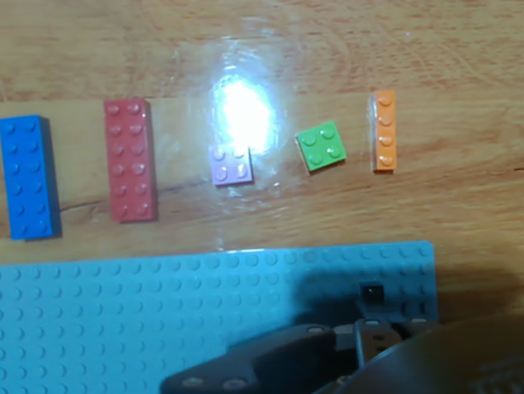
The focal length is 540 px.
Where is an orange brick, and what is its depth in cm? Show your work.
Pixel: (384, 102)
Endpoints: (383, 90), (385, 170)
Span in pixels = √((385 - 383)² + (170 - 90)²) = 80 px
Actual span ≈ 3.2 cm
Depth = focal length · actual span / span in pixels = 540 · 3.2 / 80 = 21.6 cm
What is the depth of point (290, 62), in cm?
22.5
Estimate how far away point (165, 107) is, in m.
0.224
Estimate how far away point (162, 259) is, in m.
0.222
